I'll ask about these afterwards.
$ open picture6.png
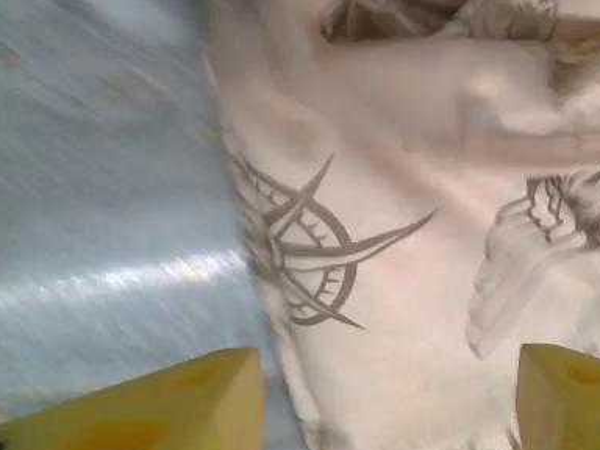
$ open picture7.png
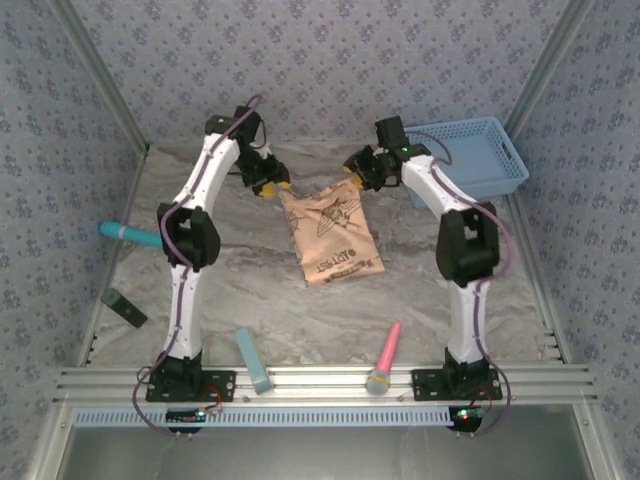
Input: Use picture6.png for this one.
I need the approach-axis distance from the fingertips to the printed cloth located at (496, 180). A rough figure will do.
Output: Looks like 105 millimetres.
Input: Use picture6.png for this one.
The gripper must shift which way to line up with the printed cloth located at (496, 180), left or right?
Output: Right, as far as I can tell.
